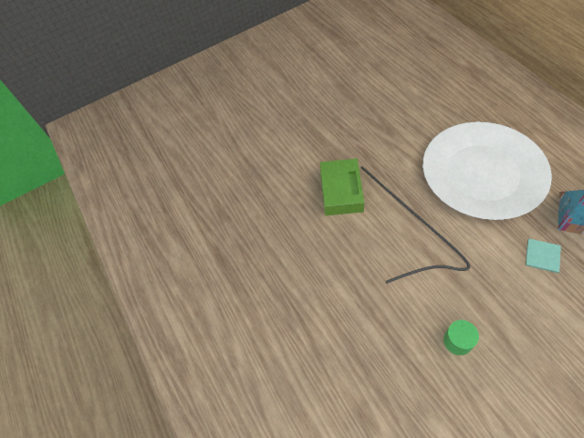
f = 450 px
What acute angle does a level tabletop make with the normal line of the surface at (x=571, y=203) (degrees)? 0
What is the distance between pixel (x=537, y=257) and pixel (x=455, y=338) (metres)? 0.201
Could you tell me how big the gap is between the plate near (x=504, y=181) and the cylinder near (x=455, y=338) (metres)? 0.184
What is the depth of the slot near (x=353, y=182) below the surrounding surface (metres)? 0.007
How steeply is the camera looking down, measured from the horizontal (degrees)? 59
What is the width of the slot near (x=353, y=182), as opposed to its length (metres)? 0.012
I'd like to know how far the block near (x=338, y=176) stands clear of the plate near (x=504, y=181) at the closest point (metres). 0.111
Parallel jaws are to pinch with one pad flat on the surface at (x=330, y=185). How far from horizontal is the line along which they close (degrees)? 90
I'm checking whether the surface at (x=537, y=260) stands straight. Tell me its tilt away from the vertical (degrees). 90
